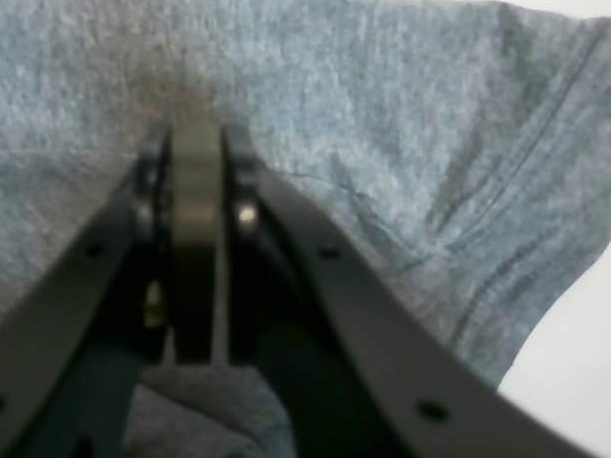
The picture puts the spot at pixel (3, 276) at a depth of 161 mm.
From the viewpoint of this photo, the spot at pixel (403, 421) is 59 mm away.
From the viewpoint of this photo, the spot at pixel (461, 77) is 191 mm away.
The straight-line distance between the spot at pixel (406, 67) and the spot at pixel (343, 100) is 23 mm.
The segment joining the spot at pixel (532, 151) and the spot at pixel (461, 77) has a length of 34 mm.
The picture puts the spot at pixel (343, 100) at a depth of 183 mm.
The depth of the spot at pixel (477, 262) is 193 mm.
